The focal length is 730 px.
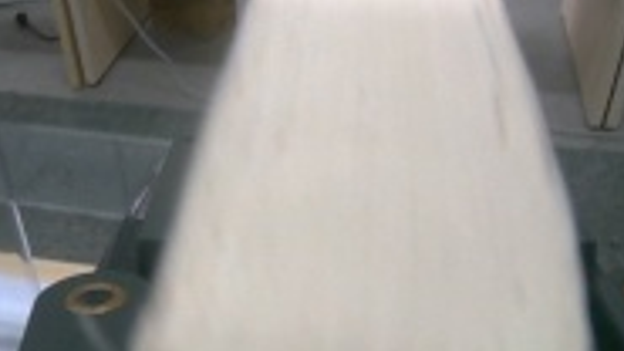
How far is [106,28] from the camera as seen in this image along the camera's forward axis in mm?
1726

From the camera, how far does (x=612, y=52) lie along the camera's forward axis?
1501mm

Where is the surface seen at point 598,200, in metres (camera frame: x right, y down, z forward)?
(0.540, 0.045, 1.423)

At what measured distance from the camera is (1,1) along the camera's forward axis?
2.048m

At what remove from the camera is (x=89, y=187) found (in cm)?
28.8

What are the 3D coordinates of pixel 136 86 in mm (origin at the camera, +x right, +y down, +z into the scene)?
(-421, -215, 1721)

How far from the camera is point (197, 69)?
1786 mm

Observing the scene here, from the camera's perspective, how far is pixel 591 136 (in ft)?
5.184

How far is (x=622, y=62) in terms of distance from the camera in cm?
150.3

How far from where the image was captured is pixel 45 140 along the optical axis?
0.278m

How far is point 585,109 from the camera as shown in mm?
1645

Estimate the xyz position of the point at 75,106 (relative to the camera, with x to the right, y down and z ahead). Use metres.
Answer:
(-0.549, -0.161, 1.662)
